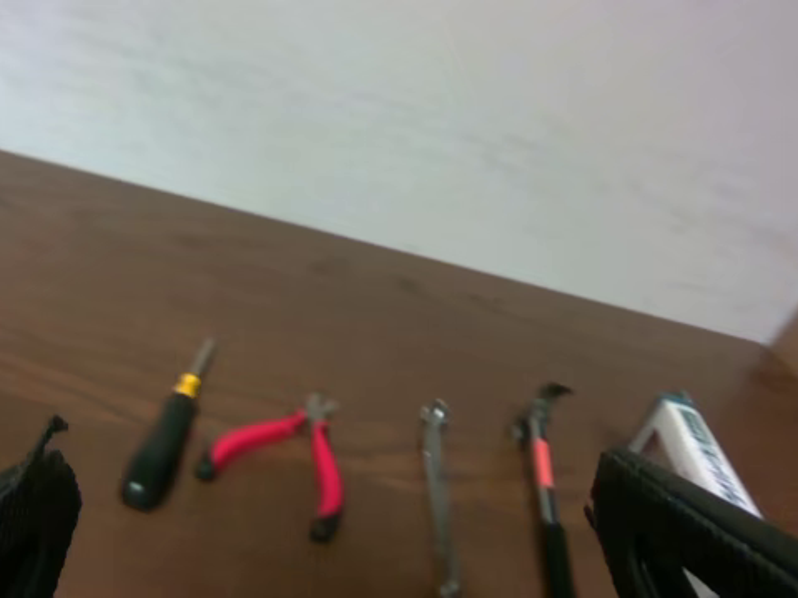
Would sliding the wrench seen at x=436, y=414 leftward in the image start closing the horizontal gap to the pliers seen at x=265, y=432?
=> Yes
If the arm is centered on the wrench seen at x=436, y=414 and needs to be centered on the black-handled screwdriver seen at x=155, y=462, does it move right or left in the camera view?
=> Left
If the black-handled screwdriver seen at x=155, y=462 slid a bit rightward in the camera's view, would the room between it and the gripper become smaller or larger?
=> Smaller
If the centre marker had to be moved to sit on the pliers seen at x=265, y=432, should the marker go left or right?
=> Left
